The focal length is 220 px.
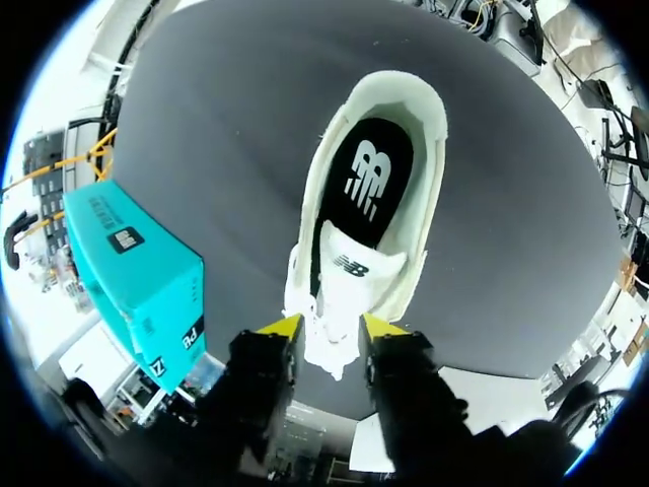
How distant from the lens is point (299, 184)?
0.211 m

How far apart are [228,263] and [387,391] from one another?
263 mm

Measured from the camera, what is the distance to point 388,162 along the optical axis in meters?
0.145

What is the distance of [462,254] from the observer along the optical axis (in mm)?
199

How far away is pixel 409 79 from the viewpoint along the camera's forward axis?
0.071 meters

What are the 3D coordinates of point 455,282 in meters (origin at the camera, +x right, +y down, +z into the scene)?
(0.146, 0.050, 0.212)

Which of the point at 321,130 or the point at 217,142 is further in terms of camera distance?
the point at 217,142

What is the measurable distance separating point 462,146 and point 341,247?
0.161m

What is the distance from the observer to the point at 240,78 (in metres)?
0.179

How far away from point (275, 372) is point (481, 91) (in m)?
0.273

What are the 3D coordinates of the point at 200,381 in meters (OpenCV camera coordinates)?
(-1.462, 1.622, 1.684)

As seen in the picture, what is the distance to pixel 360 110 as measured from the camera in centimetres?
9.8

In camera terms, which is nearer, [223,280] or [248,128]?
[248,128]

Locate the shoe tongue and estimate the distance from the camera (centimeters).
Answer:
(350, 283), 12.4 centimeters

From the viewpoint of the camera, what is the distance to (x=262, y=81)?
17.8 cm

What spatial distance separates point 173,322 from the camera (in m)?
0.239

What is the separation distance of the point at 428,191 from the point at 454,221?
104mm

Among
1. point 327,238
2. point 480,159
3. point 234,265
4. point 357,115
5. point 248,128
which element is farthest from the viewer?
point 234,265
